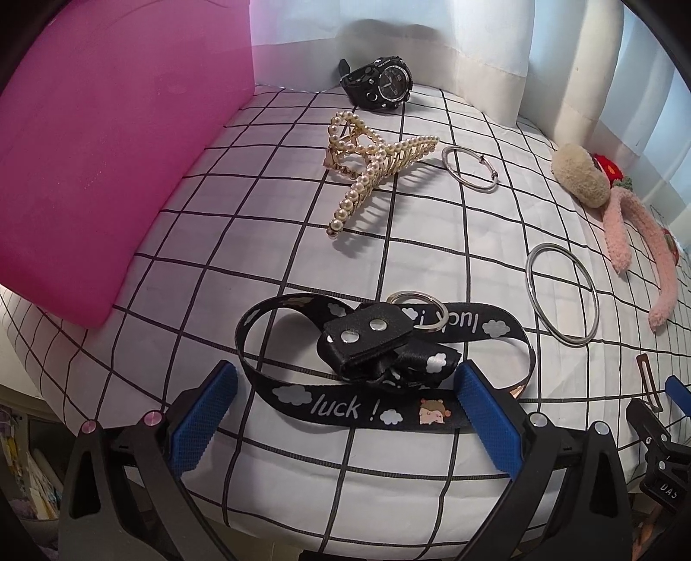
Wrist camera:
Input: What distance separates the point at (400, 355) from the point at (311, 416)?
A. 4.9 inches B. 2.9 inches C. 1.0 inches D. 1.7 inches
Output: D
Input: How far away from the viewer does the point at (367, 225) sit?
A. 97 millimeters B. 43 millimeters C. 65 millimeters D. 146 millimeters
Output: D
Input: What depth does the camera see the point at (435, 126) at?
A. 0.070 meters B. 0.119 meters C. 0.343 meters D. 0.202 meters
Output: D
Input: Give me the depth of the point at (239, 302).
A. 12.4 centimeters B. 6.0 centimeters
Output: A
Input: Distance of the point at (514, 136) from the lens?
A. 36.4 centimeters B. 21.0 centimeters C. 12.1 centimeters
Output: B
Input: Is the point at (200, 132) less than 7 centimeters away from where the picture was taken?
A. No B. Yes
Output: A
